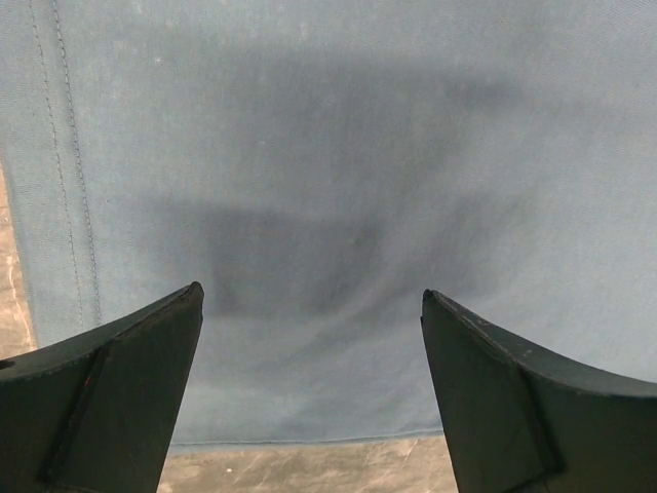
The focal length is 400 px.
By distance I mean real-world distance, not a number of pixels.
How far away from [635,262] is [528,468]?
0.563 ft

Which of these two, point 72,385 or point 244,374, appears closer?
point 72,385

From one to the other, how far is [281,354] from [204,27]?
13.6cm

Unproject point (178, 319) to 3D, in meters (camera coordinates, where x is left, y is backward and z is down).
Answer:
(0.047, -0.126, 0.022)

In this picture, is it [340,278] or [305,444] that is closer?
[340,278]

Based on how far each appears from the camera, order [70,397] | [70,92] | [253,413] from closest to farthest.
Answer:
1. [70,397]
2. [70,92]
3. [253,413]

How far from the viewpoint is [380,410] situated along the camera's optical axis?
0.209m

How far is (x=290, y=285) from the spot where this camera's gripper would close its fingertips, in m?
0.026

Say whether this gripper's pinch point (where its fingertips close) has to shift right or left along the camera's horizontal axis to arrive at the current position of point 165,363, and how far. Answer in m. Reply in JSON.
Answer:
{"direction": "left", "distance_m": 0.041}

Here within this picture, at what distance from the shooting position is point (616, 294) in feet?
0.658

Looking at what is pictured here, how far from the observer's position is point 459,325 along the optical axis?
108 millimetres

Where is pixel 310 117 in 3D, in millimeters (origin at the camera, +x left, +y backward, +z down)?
(6, -148, -48)

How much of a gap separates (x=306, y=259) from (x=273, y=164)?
4.2 cm

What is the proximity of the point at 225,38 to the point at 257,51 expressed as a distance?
11 mm

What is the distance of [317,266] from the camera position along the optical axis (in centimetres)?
17.2

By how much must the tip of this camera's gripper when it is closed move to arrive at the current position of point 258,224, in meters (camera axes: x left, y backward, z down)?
(0.022, -0.012, -0.028)

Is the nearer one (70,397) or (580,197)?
(70,397)

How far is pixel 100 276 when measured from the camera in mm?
160

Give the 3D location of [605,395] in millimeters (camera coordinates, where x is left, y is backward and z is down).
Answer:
(-36, -51, 19)

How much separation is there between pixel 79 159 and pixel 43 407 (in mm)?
103

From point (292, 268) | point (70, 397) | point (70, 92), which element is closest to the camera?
point (70, 397)

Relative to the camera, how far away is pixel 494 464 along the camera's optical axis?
8.5 cm

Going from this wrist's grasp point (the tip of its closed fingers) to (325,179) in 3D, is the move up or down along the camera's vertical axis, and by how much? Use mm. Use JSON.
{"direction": "up", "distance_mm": 45}

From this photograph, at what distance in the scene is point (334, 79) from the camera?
5.67 inches

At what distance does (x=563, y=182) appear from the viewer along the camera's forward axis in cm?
17.2

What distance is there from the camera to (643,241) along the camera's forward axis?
190mm

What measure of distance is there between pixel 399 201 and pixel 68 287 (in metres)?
0.139
